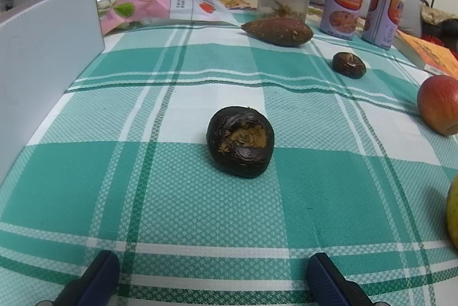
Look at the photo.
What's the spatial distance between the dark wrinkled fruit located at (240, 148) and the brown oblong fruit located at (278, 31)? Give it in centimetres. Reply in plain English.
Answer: About 22.3 cm.
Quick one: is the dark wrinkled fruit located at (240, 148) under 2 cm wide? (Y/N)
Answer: N
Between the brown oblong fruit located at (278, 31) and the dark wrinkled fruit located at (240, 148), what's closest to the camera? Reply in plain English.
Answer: The dark wrinkled fruit, I think.
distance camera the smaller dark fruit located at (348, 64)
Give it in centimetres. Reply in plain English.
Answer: 22.8 cm, roughly.
